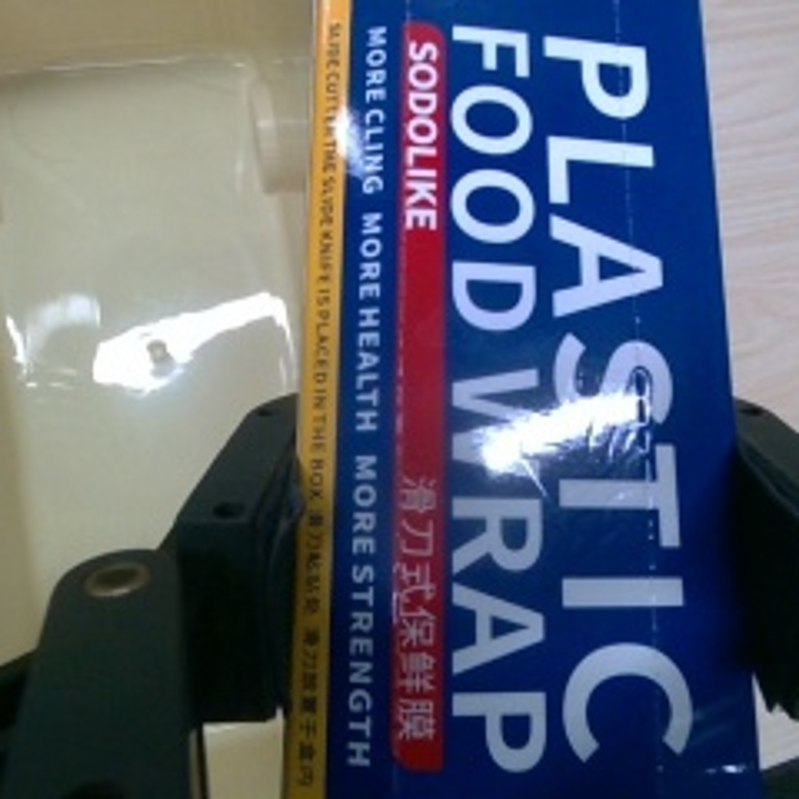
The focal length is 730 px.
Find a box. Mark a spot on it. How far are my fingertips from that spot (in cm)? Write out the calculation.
Where the fingertips would meet: pixel (491, 447), depth ≈ 11.4 cm
Box: pixel (521, 667), depth ≈ 8.3 cm
Ahead = object depth - fingertip depth = 8.3 - 11.4 = -3.1 cm
Right of the fingertips ≈ 0.1 cm
Down from the fingertips ≈ 2.3 cm
Distance = sqrt(ahead^2 + right^2 + down^2) = sqrt((-3.1)^2 + 0.1^2 + 2.3^2) = 3.9 cm
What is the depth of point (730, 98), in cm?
40.9
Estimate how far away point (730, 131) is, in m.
0.408
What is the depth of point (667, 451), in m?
0.091
